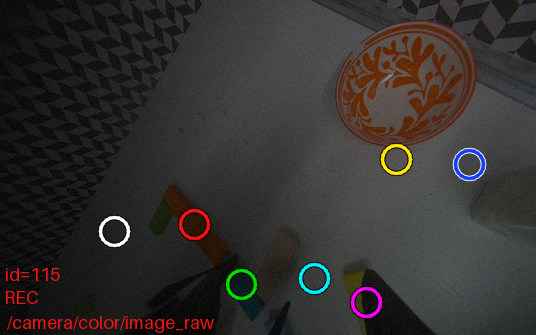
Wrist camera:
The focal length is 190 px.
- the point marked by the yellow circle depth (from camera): 21.4cm
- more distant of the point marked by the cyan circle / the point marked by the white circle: the point marked by the white circle
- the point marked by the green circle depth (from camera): 26.4cm
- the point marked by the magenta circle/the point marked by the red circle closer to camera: the point marked by the magenta circle
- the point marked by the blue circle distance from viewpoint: 18.8cm
